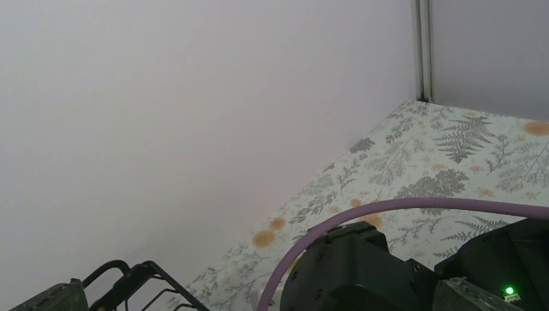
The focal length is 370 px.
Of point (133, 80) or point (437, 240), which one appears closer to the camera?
point (133, 80)

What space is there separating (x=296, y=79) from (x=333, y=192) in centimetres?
22.0

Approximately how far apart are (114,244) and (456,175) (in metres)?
0.562

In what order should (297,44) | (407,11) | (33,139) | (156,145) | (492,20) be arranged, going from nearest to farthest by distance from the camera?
(33,139)
(156,145)
(297,44)
(492,20)
(407,11)

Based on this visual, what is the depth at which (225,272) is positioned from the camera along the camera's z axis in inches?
23.83

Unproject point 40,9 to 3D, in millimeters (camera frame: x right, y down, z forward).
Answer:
(-242, -151, 371)

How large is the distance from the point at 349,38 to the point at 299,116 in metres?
0.178

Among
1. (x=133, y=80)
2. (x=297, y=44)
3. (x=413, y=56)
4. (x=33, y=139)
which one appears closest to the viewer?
(x=33, y=139)

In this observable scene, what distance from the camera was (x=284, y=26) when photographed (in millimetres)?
588

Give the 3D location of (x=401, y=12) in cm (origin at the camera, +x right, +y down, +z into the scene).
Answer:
(25.8, -29.2, 78.2)

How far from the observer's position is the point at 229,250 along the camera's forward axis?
2.115 feet

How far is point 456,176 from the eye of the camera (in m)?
0.647

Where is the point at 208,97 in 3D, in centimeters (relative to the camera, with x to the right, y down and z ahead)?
(-9.5, -8.3, 53.1)

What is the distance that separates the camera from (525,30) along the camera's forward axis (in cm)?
70.6

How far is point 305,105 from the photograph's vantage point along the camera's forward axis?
0.670 meters

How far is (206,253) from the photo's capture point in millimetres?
613

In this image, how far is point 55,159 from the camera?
41.5 centimetres

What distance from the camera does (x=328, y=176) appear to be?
741mm

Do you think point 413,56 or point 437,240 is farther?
point 413,56

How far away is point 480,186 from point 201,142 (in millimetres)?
451

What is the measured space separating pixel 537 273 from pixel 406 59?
72.3 centimetres

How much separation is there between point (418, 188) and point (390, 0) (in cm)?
37.3

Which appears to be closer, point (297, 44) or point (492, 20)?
point (297, 44)
